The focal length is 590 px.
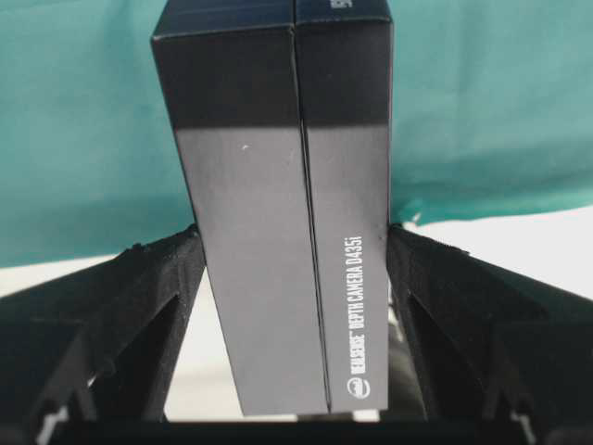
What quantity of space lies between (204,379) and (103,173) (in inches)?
10.64

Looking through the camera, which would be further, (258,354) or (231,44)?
(258,354)

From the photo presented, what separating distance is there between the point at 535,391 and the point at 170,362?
0.086m

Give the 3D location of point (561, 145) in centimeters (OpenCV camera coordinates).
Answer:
(25.4, -6.8, 54.5)

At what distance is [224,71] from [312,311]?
0.255ft

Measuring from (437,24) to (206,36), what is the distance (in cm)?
39.4

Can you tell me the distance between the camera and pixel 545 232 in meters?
0.593

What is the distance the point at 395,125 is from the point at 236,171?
39.4 cm

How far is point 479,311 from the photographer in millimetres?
97

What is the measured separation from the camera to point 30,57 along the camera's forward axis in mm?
461

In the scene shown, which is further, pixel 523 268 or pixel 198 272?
pixel 523 268

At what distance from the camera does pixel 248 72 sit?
0.130 m

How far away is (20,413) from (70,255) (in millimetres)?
499

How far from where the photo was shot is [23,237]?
1.786 feet

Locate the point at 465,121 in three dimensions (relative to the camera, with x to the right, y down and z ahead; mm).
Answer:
(159, -86, 524)

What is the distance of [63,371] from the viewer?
9.0 centimetres

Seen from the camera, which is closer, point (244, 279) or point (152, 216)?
point (244, 279)

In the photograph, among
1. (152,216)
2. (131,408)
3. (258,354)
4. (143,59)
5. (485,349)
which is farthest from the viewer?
(152,216)

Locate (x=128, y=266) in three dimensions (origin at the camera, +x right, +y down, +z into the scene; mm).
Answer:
(-34, 10, 127)

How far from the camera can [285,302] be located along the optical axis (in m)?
0.173

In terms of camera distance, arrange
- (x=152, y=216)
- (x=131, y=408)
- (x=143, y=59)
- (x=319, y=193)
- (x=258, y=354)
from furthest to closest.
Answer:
1. (x=152, y=216)
2. (x=143, y=59)
3. (x=258, y=354)
4. (x=319, y=193)
5. (x=131, y=408)

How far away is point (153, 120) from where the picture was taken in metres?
0.498

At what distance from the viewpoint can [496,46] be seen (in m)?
0.492
